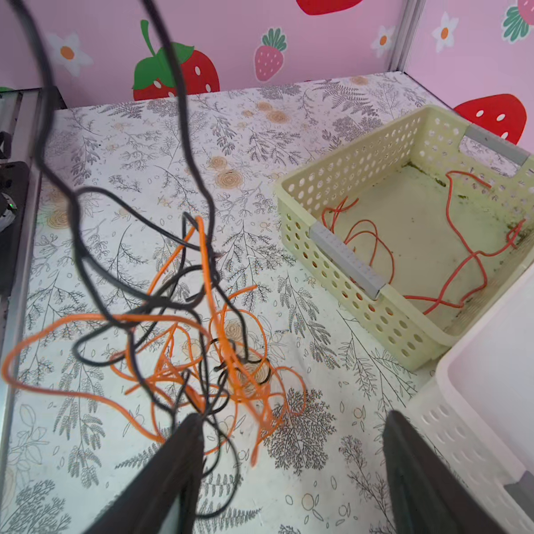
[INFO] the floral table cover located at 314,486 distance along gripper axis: 6.7cm
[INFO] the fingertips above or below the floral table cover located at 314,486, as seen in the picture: above
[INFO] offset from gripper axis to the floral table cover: 1.8cm right and 15.6cm down
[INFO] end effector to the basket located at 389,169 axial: 39.3cm
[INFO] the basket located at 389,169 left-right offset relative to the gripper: 14.8cm right
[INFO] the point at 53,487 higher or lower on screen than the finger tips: lower
